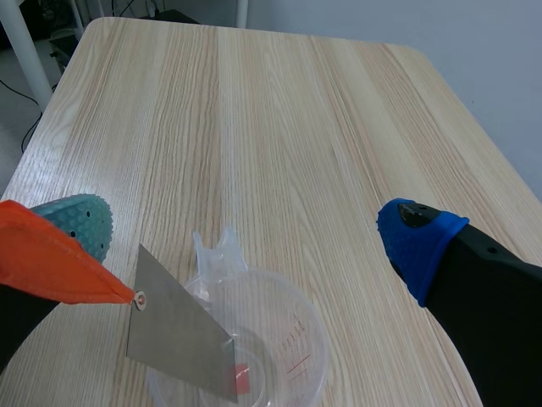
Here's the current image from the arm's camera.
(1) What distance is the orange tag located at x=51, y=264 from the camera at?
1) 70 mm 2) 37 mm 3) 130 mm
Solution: 1)
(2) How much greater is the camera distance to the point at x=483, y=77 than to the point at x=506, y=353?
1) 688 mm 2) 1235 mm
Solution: 1)
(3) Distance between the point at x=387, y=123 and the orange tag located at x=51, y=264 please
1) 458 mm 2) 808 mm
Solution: 1)
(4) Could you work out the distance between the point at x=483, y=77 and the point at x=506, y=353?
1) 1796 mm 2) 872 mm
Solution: 2)
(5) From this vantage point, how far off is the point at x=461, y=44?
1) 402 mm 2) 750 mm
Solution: 2)
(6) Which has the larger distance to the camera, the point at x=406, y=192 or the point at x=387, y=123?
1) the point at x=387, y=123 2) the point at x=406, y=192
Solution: 1)
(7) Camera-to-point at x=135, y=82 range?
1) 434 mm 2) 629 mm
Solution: 1)
